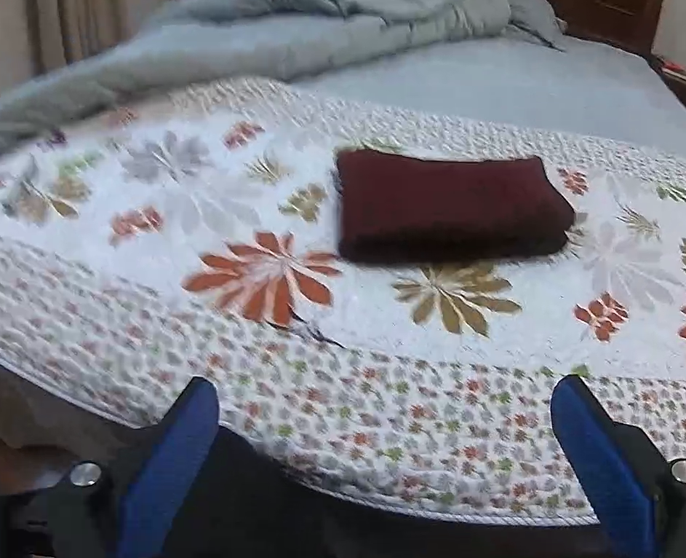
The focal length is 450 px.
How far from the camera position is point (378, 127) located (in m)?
0.840

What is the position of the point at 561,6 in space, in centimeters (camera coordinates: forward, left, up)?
(156.1, -95.9, 122.1)

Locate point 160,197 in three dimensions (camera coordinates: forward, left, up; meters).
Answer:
(0.597, 0.264, 0.113)

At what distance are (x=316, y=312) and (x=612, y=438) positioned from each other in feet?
1.299

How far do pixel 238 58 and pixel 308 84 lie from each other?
7.28 inches

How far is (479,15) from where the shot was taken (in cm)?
123.8

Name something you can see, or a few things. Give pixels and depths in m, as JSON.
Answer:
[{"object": "floral quilt", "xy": [311, 342], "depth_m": 0.445}, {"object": "dark maroon pants", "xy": [449, 205], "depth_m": 0.558}, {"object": "rumpled grey duvet", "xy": [311, 14], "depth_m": 1.114}]

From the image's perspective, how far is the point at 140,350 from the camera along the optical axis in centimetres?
42.2

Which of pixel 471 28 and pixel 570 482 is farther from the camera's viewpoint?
pixel 471 28

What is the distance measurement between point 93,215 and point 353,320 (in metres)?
0.394

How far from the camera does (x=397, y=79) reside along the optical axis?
103.9 cm

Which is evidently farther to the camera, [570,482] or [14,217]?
[14,217]

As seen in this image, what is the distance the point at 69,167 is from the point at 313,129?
45.5cm

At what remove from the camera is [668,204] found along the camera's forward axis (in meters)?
0.644

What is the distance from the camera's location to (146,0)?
1575 mm

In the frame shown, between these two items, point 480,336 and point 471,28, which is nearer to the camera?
point 480,336

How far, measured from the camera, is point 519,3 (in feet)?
4.376

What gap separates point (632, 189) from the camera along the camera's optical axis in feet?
2.217
